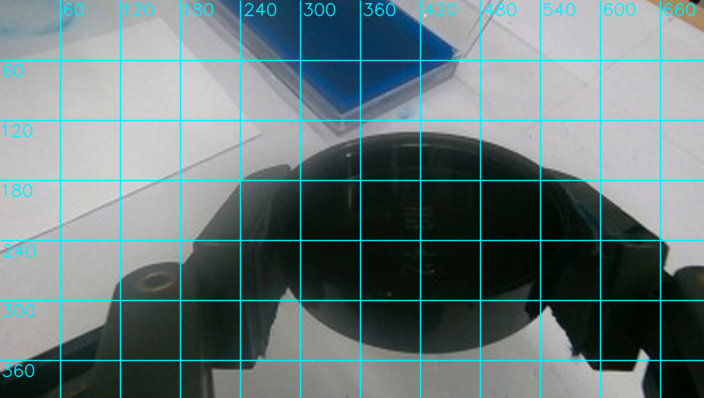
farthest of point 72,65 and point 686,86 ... Point 686,86.
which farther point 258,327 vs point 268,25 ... Point 268,25.
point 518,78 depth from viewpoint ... 26 cm.
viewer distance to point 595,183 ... 21 cm.
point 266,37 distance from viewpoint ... 23 cm.
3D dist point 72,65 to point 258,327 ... 20 cm.
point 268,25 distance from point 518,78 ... 15 cm.
